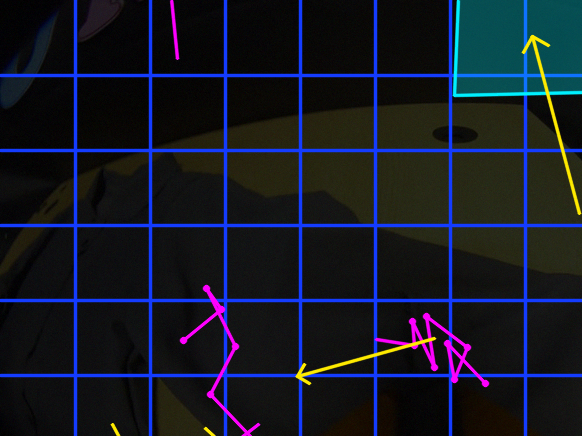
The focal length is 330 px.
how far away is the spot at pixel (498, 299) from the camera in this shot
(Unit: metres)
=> 0.134
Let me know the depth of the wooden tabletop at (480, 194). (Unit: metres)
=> 0.217
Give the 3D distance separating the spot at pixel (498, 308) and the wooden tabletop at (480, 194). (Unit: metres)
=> 0.122
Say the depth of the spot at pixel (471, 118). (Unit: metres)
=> 0.350
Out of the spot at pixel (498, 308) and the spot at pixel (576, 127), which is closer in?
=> spot at pixel (498, 308)
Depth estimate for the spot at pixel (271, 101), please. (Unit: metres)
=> 0.490
